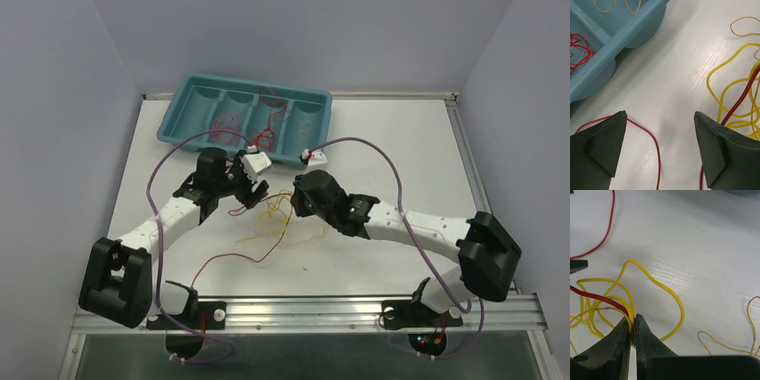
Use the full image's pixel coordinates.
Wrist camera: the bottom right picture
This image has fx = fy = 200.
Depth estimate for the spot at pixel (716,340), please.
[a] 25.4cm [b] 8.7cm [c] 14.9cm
a
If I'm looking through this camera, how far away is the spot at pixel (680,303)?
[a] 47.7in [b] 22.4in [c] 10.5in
c
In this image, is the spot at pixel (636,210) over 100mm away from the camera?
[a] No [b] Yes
b
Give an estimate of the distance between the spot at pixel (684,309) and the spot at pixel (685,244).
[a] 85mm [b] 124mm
a
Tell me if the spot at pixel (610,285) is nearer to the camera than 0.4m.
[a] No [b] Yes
b
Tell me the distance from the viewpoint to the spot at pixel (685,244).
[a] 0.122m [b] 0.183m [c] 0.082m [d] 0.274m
d
